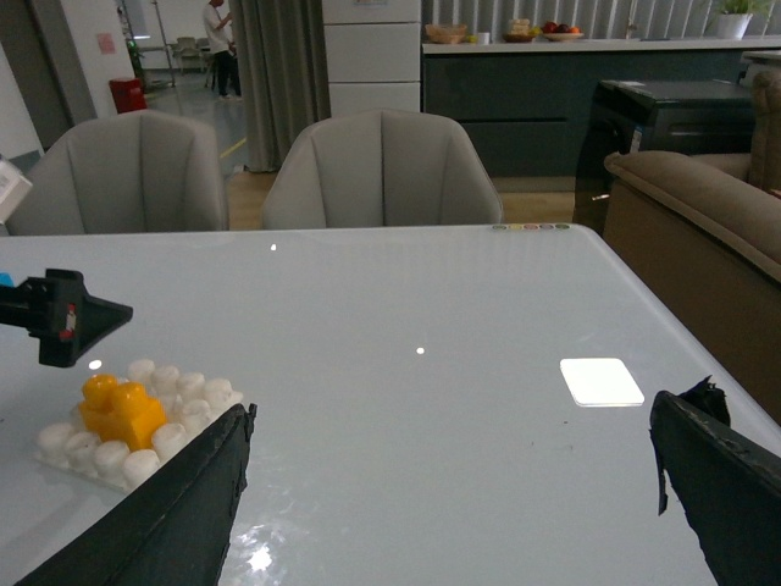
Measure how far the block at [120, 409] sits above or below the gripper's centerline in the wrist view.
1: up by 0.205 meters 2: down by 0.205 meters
2
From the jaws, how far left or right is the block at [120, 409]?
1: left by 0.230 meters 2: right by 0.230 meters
1
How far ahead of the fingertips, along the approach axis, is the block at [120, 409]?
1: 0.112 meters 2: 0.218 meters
2
